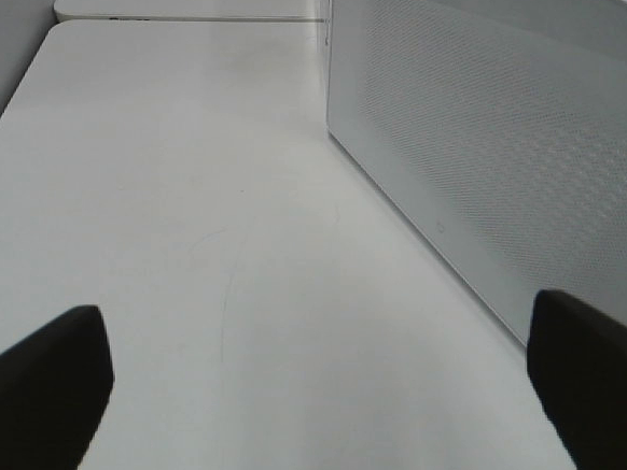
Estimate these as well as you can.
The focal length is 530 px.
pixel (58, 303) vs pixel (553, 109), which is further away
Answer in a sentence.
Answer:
Pixel (58, 303) is more distant.
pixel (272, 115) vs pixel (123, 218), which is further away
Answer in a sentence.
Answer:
Pixel (272, 115) is more distant.
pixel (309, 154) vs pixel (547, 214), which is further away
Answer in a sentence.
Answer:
Pixel (309, 154) is more distant.
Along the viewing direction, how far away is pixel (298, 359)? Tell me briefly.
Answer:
Roughly 39.2 cm from the viewpoint.
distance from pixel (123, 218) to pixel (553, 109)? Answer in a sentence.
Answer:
I get 35.9 cm.
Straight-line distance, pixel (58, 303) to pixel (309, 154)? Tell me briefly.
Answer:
~26.2 cm
